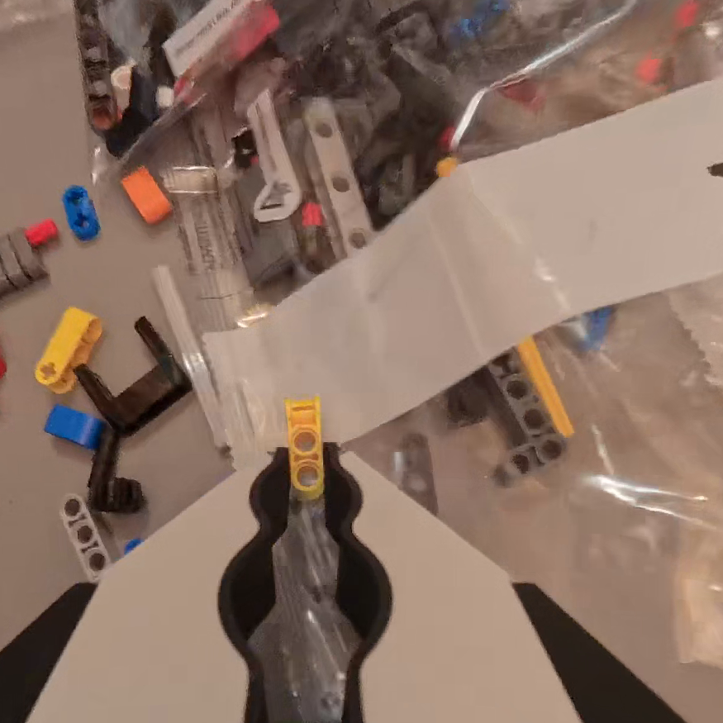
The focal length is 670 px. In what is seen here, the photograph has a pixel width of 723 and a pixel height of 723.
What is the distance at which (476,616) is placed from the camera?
0.085 metres

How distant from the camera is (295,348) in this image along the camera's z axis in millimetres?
170

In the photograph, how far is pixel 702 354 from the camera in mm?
165

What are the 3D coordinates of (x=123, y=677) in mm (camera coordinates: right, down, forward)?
(-28, 37, 70)

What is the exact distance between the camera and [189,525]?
101mm

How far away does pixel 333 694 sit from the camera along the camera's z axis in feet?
0.475

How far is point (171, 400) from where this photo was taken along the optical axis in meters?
0.177

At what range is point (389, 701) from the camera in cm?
7.0

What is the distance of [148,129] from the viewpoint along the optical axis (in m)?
0.197

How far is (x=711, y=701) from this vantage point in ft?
0.450

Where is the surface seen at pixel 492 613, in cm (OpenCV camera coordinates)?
(1.8, 3.4, 8.6)
